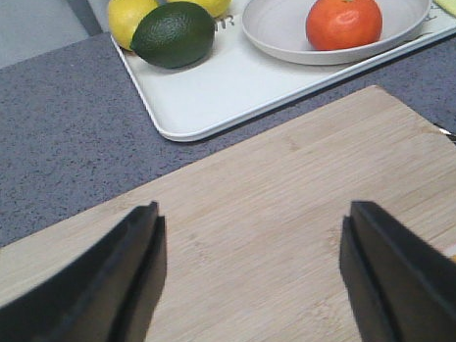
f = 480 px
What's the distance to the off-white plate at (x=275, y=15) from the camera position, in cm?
56.8 cm
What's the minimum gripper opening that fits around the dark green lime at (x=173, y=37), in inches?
2.9 in
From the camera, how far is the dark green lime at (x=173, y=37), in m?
0.467 m
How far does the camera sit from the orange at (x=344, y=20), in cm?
43.0 cm
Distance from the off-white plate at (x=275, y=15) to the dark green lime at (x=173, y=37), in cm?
15.1 cm
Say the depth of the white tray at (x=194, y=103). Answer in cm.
45.4 cm
